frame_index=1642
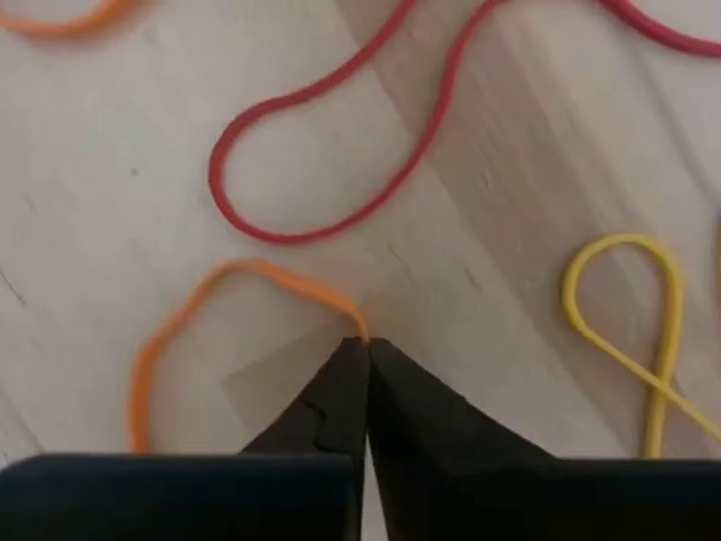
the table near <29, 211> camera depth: 10.4 cm
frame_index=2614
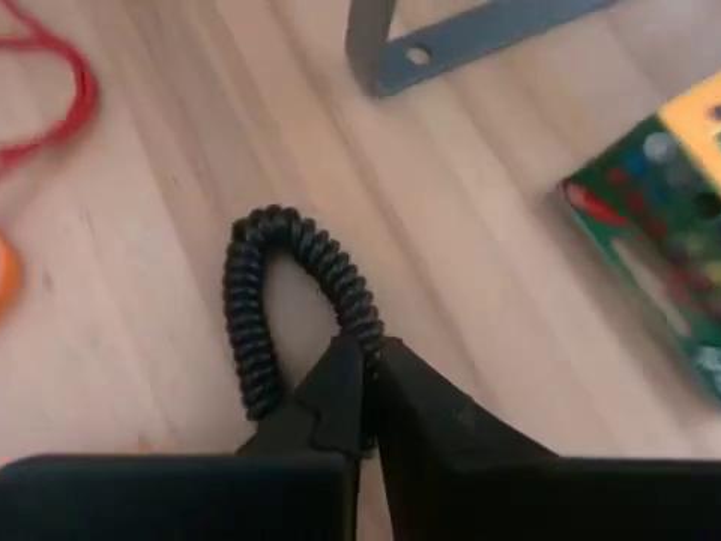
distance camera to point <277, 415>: 6.8 cm
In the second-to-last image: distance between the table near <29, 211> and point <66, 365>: 3.6 cm
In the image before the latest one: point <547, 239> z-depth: 10.9 cm
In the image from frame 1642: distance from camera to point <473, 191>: 10.8 cm
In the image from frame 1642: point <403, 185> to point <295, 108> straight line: 2.9 cm
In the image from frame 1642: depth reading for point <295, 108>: 10.5 cm
